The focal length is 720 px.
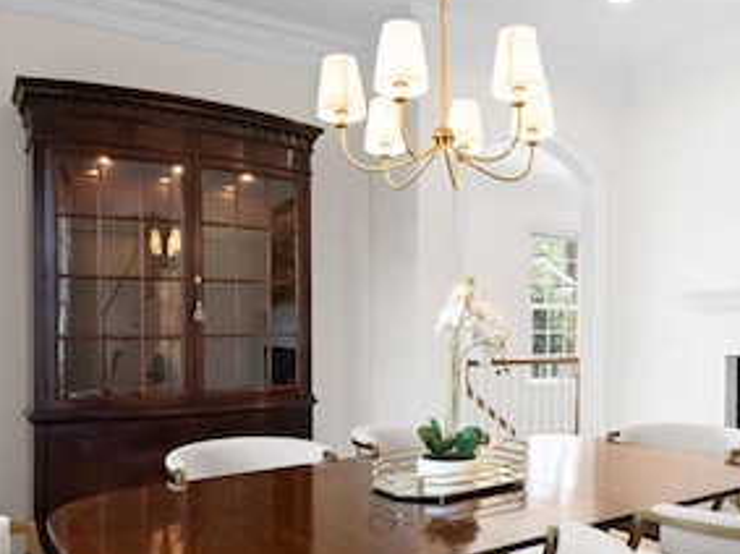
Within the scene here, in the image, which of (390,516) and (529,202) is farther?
(529,202)

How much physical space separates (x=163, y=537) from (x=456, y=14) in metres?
3.13

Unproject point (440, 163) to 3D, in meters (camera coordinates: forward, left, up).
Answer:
(3.98, -0.40, 0.60)

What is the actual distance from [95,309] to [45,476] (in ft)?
2.51

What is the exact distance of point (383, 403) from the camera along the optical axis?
160 inches

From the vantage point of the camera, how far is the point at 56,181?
3.34m

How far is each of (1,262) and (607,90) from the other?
3.57 metres

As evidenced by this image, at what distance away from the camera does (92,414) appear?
10.7 ft

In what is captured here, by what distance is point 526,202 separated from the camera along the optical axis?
25.1 feet

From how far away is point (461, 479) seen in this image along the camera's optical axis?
6.76 feet

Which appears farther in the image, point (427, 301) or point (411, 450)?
point (427, 301)

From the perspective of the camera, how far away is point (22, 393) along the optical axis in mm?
3472

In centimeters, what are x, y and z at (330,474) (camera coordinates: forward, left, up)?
(229, 12, -65)

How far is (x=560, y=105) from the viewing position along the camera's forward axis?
14.5 feet

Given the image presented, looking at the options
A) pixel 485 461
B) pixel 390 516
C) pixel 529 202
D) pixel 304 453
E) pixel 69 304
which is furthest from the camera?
pixel 529 202

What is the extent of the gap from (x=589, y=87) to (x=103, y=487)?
3570mm

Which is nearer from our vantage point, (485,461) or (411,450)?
(485,461)

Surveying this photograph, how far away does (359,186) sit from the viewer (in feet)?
14.3

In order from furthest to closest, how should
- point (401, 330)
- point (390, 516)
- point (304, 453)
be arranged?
point (401, 330), point (304, 453), point (390, 516)

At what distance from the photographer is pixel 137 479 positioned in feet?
10.9

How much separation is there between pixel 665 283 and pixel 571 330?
370 centimetres

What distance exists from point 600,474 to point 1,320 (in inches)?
109

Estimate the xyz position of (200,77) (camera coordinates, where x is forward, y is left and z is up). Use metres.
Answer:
(4.02, 0.87, 1.03)
